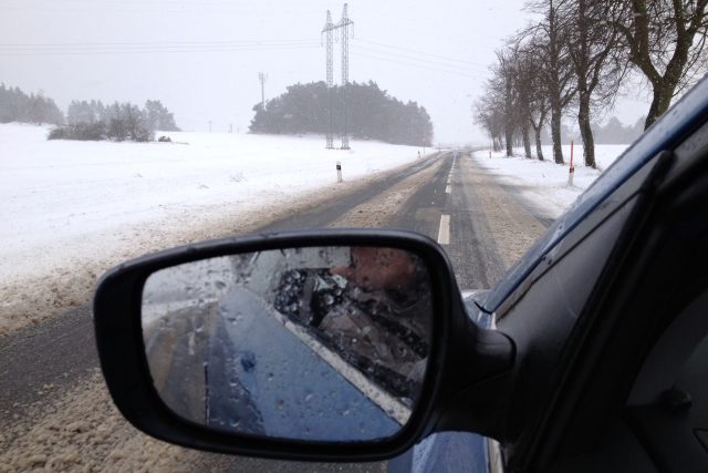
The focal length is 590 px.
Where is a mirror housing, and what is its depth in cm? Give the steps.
Position in the image: (436, 396)
Edge pixels: (97, 339), (509, 366)
Size in the image = sqrt((509 - 97)^2 + (366 - 339)^2) = 413 px
Physical size: about 24.2 cm
Distance = focal length * physical size / size in the image = 590 * 24.2 / 413 = 34.6 cm
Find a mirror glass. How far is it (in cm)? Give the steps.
Position in the image: (292, 340)
Edge pixels: (144, 340), (429, 340)
Size in the image = 429 - 144 = 285 px
Physical size: about 17.0 cm
Distance = focal length * physical size / size in the image = 590 * 17.0 / 285 = 35.2 cm
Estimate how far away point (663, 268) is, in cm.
33.5
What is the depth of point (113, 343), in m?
0.348
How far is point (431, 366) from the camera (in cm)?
34.3
